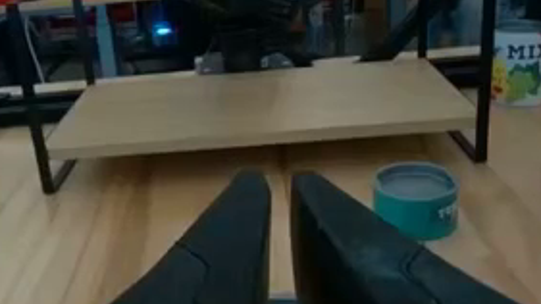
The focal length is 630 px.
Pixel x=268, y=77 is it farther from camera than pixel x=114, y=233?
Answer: yes
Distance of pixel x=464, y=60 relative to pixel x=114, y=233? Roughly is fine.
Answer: Between pixel x=114, y=233 and pixel x=464, y=60, the distance is 53 centimetres.
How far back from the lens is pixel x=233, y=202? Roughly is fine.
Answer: Pixel x=233, y=202 sits 9 centimetres from the camera.
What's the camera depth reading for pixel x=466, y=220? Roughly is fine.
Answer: From the look of it, pixel x=466, y=220 is 49 centimetres from the camera.
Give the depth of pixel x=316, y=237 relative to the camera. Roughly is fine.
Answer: From the viewpoint of this photo, pixel x=316, y=237 is 9 centimetres away.
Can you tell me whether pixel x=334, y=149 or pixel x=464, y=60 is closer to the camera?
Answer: The nearer to the camera, of pixel x=334, y=149 and pixel x=464, y=60, is pixel x=334, y=149.
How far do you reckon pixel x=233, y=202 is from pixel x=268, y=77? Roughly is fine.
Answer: The vector from pixel x=233, y=202 to pixel x=268, y=77 has a length of 64 centimetres.
